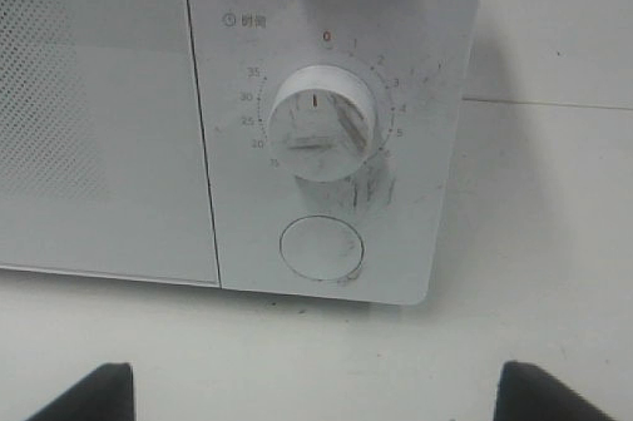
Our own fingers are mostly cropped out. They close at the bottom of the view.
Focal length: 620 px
range to the round button seen at [321, 247] from gripper tips: 0.146 m.
lateral correction for the microwave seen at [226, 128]: Left.
the numbered dial distance from fingertips: 0.114 m.
TCP to the microwave along tool axis: 0.133 m.
required vertical end effector shift to the microwave, wrist frame: 0.030 m up.
